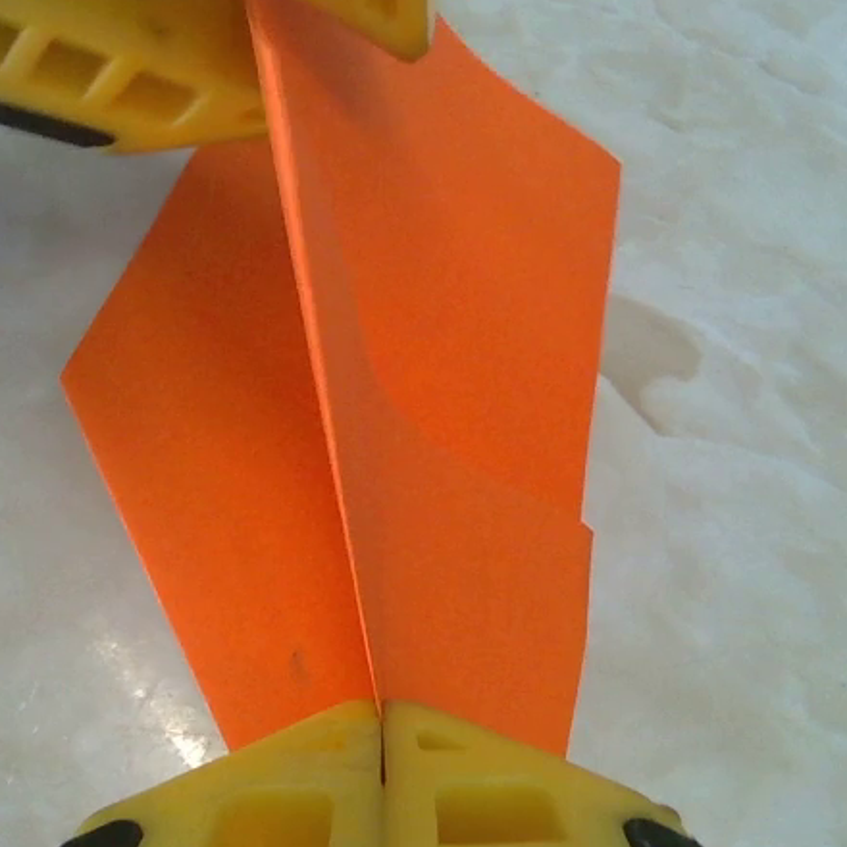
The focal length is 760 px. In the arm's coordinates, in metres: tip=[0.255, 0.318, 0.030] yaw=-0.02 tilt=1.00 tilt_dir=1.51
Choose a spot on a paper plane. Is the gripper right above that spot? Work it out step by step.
Paper plane: at (451, 372)
Going straight down, the gripper lands at: (368, 771)
Offset right in the picture ≈ 0.015 m
Offset up in the picture ≈ 0.067 m
Picture right, in the arm's axes = (cos(yaw), sin(yaw)) = (cos(-0.02), sin(-0.02)) = (1.000, -0.020)
Picture up, in the arm's axes = (-sin(yaw), cos(yaw)) = (0.020, 1.000)
Move = offset right × picture right + offset up × picture up = 0.015 × (1.000, -0.020) + 0.067 × (0.020, 1.000) = (0.016, 0.067) m
New position = tip + move = (0.255, 0.318) + (0.016, 0.067) = (0.271, 0.385) m
Length of the move = √(0.016² + 0.067²) = 0.069 m
Lined up (within 0.02 m)? 0.069 ≥ 0.02, so no
